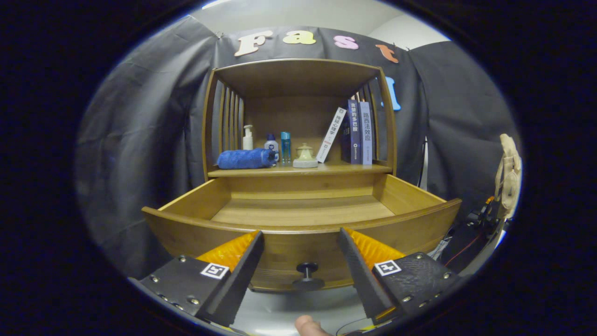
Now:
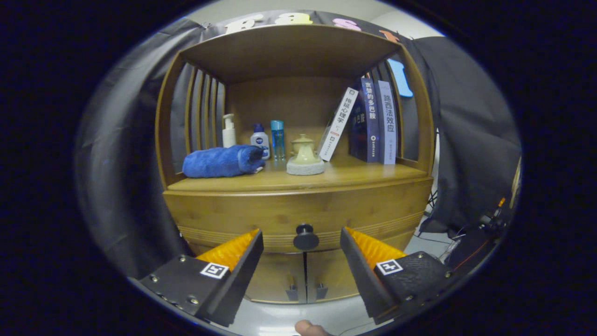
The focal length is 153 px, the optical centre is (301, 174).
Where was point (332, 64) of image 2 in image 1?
[328, 87]
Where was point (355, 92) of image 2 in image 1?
[344, 111]
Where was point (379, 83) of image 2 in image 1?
[361, 103]
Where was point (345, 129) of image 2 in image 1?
[336, 139]
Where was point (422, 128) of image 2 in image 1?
[389, 138]
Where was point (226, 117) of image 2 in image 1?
[246, 127]
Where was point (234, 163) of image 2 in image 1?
[258, 159]
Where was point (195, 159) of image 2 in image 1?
[228, 155]
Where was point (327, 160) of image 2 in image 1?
[322, 162]
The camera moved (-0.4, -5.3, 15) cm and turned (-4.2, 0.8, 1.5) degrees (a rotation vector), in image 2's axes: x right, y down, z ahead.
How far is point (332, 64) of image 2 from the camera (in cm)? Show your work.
Same point in image 1: (328, 87)
Lens distortion: too large to triangulate
Estimated depth ≈ 37.0 cm
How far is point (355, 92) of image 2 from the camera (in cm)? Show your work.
Same point in image 1: (344, 111)
Lens distortion: too large to triangulate
Estimated depth ≈ 34.6 cm
